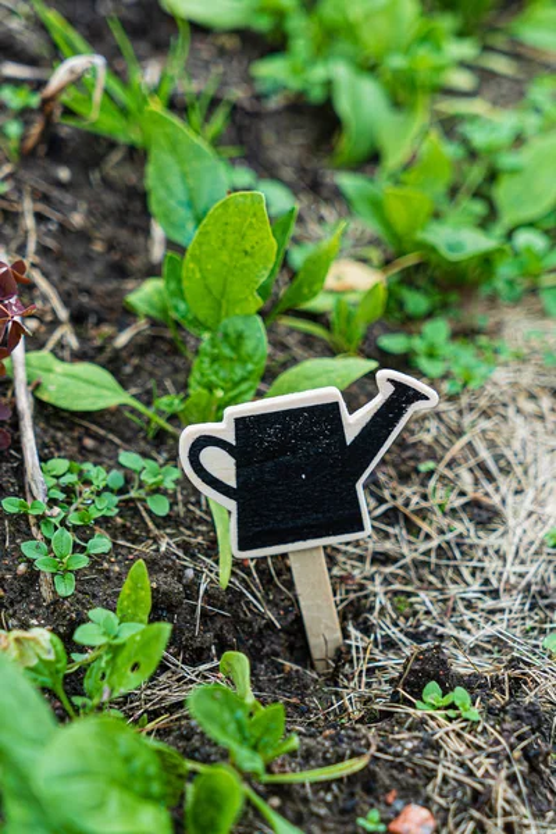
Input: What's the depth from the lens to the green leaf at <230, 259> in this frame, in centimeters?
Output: about 39.5 cm
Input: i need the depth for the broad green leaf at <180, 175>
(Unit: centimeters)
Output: about 43.5 cm
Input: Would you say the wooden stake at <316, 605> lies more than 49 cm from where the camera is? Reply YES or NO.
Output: NO
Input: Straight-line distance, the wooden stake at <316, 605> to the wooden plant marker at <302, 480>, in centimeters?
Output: about 4.5 cm
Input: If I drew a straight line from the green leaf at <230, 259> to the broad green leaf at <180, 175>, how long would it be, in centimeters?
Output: about 5.7 cm
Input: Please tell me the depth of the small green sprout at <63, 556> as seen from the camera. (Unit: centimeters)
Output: about 35.6 cm
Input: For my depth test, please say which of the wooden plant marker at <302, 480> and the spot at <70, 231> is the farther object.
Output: the spot at <70, 231>
